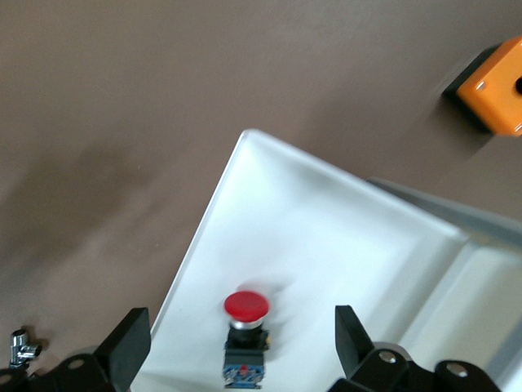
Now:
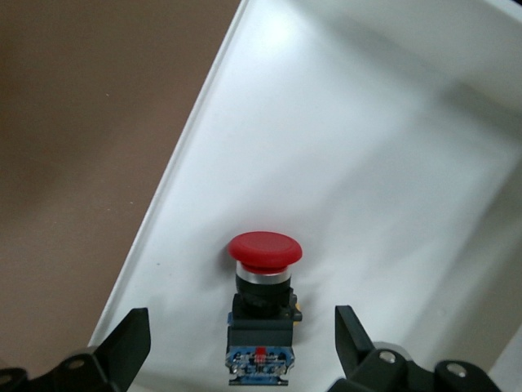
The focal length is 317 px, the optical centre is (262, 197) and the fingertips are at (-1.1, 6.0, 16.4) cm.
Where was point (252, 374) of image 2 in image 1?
[239, 381]
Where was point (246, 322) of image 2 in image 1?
[235, 350]
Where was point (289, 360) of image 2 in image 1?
[261, 373]
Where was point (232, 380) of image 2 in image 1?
[227, 384]
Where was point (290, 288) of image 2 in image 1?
[261, 330]
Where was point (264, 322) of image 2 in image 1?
[246, 350]
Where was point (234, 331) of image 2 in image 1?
[227, 356]
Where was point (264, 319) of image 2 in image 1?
[246, 348]
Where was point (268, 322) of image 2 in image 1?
[248, 351]
